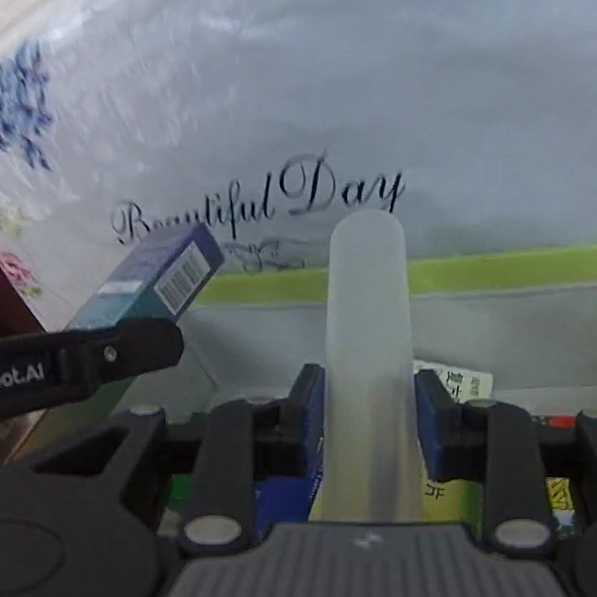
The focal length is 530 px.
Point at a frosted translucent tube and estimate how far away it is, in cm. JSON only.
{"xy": [371, 465], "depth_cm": 11.7}
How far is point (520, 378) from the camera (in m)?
0.241
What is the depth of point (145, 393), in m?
0.272
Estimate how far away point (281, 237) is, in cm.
24.5
